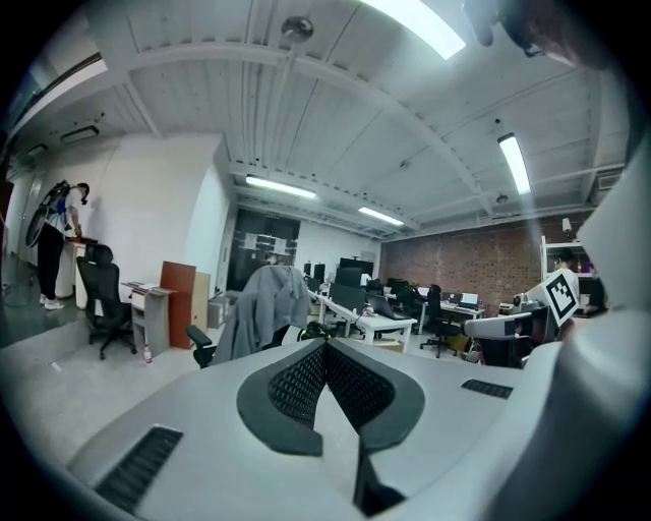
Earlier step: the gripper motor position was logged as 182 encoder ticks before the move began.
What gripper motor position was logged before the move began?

182 encoder ticks

Checking: how far is the jacket @ (255, 310) from my camera right now? Use metres. Digits only.

0.64

How far does the point at (378, 265) sit from the jacket @ (255, 310)? Use metres. Digits only.

5.44

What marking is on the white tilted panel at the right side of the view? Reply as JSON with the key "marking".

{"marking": "black and white square tag pattern"}

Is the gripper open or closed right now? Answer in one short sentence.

The gripper looks closed, with its two dark pads meeting in the middle.

What's the z-distance of the point at (248, 163) from the camera? Use metres. Digits only.

2.40

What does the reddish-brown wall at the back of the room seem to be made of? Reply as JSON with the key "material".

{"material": "brick"}

